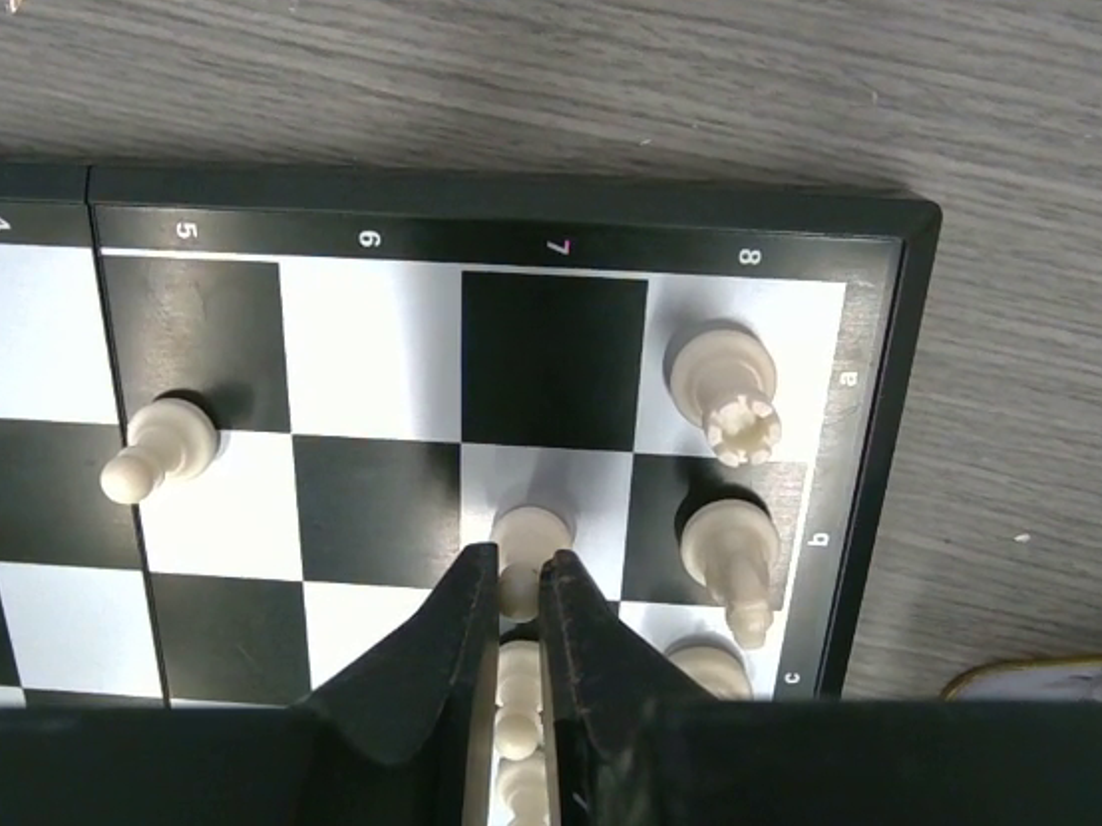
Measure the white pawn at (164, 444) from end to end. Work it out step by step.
True size ≈ 2.1 cm
Edges: (100, 476), (209, 422)
Size in pixels = √((209 - 100)² + (476 - 422)²) = 122 px
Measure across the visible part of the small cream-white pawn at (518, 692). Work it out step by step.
True size ≈ 2.3 cm
Edges: (516, 759), (520, 642)
Size in pixels = √((520 - 516)² + (759 - 642)²) = 117 px
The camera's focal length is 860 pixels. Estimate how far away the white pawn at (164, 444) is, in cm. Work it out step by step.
Distance = focal length × true size / size in pixels = 860 × 2.1 / 122 = 14.8 cm
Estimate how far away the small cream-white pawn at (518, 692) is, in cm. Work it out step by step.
Distance = focal length × true size / size in pixels = 860 × 2.3 / 117 = 16.9 cm
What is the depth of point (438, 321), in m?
0.15
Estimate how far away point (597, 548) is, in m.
0.17
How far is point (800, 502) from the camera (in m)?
0.16
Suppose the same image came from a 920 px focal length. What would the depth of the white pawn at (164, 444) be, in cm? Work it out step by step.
Distance = focal length × true size / size in pixels = 920 × 2.1 / 122 = 15.8 cm
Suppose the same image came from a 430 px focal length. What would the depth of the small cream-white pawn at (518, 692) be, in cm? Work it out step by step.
Distance = focal length × true size / size in pixels = 430 × 2.3 / 117 = 8.5 cm
